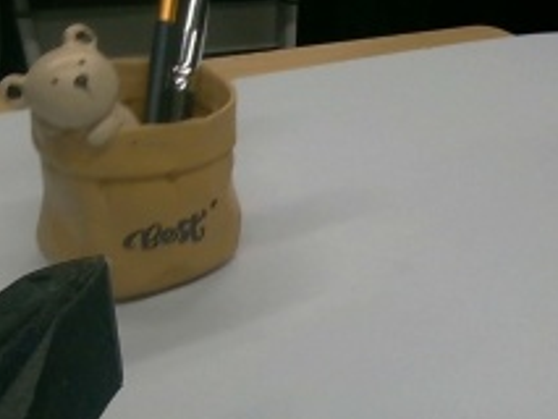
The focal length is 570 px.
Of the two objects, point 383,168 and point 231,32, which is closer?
point 383,168

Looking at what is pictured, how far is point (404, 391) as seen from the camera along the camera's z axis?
0.204 meters

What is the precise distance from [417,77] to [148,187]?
12.79 inches

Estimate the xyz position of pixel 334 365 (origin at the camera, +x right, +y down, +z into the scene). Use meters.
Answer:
(0.021, 0.060, 0.215)

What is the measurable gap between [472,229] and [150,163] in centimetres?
17.3

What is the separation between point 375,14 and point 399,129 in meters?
2.148

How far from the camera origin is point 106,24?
5.383 feet

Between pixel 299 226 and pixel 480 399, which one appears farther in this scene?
pixel 299 226

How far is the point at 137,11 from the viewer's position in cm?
166.4

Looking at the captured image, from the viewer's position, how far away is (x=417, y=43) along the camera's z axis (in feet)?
2.045

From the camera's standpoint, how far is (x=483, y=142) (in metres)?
0.380

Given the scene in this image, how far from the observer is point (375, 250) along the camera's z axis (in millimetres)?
276

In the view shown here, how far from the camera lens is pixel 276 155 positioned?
352 millimetres

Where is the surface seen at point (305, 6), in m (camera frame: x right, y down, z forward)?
(0.091, -0.658, 1.901)

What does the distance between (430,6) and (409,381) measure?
1458 mm

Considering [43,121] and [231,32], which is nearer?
[43,121]

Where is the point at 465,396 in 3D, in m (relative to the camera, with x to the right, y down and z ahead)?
(0.070, 0.070, 0.203)

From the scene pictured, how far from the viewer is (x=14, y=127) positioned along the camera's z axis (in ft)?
1.203

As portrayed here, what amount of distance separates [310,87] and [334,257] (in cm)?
20.9

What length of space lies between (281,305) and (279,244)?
0.042 meters

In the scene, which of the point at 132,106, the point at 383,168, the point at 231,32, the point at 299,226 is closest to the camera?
the point at 132,106

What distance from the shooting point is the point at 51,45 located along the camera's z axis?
159.1cm

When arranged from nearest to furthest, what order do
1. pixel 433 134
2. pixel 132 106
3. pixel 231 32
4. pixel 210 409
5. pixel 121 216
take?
pixel 210 409
pixel 121 216
pixel 132 106
pixel 433 134
pixel 231 32
